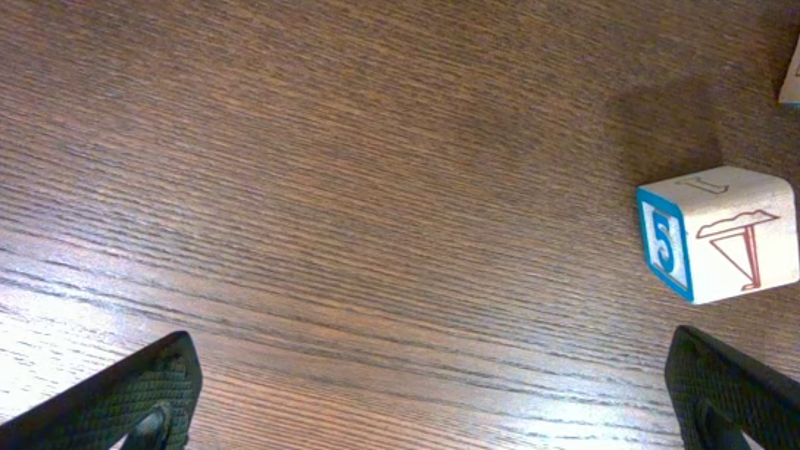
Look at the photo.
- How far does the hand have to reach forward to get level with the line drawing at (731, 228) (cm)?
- 4.0 cm
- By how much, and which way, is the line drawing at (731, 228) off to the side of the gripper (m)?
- 0.081 m to the right
